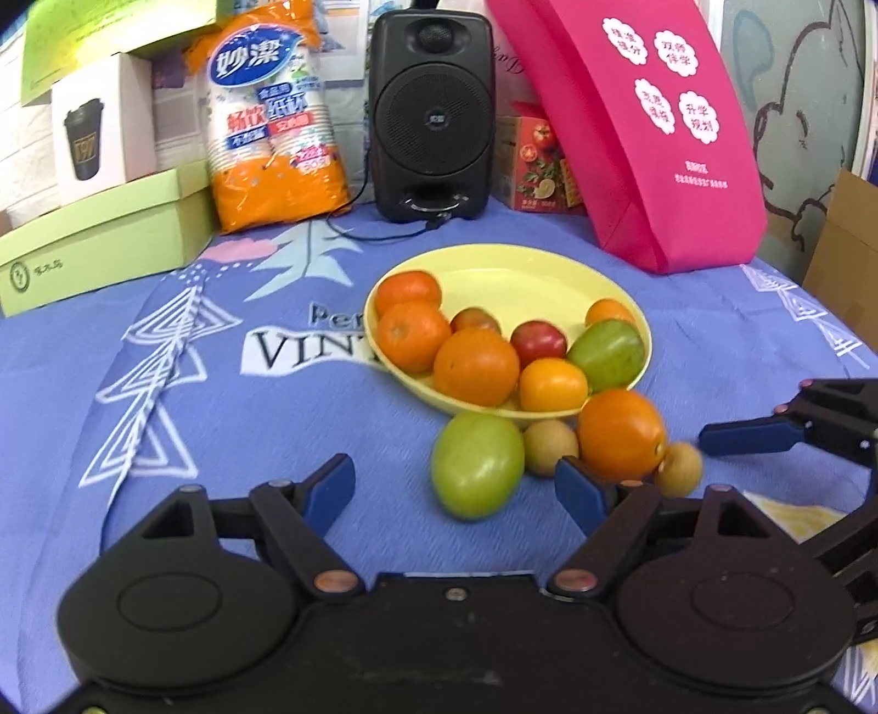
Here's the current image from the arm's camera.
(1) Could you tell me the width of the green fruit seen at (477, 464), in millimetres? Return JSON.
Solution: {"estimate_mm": 36}
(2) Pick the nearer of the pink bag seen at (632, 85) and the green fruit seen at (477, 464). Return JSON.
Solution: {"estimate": "green fruit"}
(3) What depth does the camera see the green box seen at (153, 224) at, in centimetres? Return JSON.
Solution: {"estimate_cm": 27.6}
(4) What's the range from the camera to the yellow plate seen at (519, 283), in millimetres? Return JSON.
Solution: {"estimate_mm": 315}
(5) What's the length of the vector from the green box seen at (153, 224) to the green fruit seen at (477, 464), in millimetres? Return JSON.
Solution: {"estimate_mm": 342}
